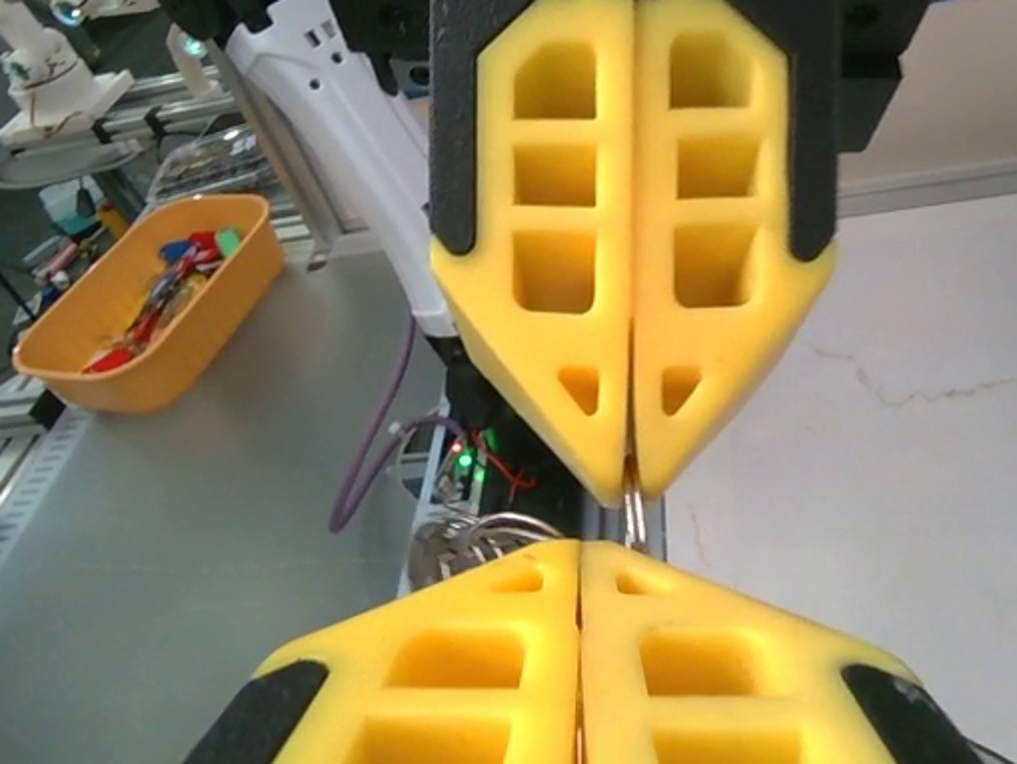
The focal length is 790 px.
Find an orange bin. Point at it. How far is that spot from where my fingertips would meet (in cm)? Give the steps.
Where the fingertips would meet: at (582, 577), depth: about 9.4 cm
Orange bin: at (92, 315), depth: about 74.9 cm
Forward = object depth - fingertip depth = 74.9 - 9.4 = 65.5 cm
Right of the fingertips: about -46.2 cm
Down from the fingertips: about -1.5 cm
Total distance = sqrt(forward^2 + right^2 + down^2) = sqrt(65.5^2 + (-46.2)^2 + (-1.5)^2) = 80.2 cm
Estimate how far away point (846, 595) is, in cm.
43.8
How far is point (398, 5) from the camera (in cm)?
13.0
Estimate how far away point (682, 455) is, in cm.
9.5
